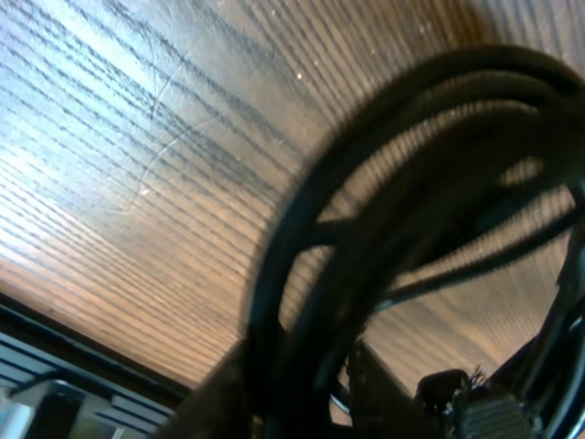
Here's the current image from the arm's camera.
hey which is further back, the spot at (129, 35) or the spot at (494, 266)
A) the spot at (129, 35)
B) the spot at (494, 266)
B)
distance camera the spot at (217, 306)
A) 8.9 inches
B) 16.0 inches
A)
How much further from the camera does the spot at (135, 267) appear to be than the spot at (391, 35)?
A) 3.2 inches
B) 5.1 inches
A)
